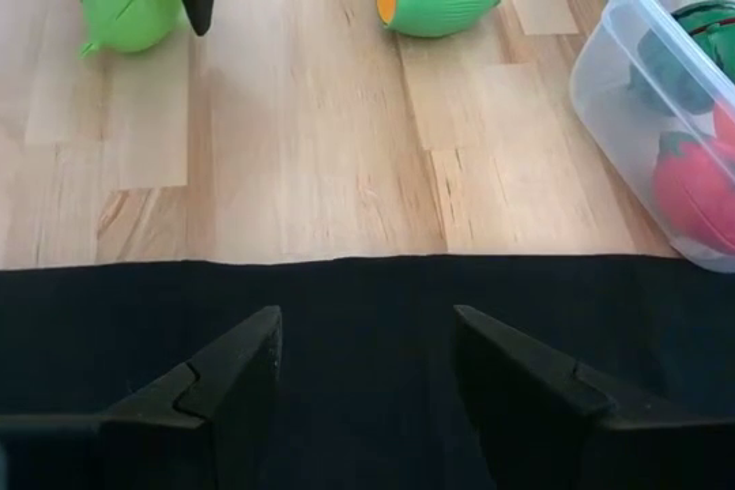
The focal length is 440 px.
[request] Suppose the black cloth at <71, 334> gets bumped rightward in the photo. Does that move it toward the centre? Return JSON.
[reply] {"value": "yes"}
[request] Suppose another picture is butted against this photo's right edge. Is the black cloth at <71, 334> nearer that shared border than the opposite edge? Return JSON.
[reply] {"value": "no"}
